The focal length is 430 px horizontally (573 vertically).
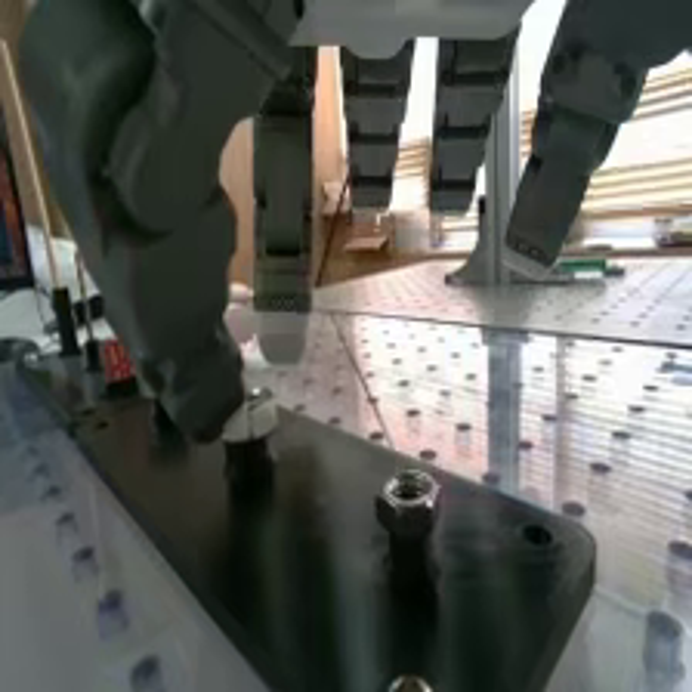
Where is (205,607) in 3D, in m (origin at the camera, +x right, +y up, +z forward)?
(-0.034, -0.046, 0.098)

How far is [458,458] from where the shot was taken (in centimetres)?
14.9

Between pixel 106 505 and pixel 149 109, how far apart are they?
0.119 m

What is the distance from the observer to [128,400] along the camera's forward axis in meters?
0.216

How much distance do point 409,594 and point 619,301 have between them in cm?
34.1

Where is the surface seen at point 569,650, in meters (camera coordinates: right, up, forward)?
(0.042, -0.045, 0.081)

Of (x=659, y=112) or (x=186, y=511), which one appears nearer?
(x=186, y=511)

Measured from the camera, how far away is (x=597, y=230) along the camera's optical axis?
2.268 m

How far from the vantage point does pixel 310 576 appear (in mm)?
96

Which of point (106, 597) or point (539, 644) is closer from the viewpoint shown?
point (539, 644)

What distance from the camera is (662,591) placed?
9.1 cm

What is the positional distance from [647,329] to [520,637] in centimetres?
25.2

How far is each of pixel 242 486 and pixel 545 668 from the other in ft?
0.297

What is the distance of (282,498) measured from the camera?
12.5 cm

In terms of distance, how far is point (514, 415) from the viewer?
0.175m

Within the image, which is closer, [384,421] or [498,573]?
[498,573]

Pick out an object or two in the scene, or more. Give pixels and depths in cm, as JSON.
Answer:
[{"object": "apparently larger nut", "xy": [261, 415], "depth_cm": 13.6}, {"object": "glossy black plate", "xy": [332, 542], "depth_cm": 10.6}]

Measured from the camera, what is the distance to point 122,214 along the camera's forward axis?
7.0cm
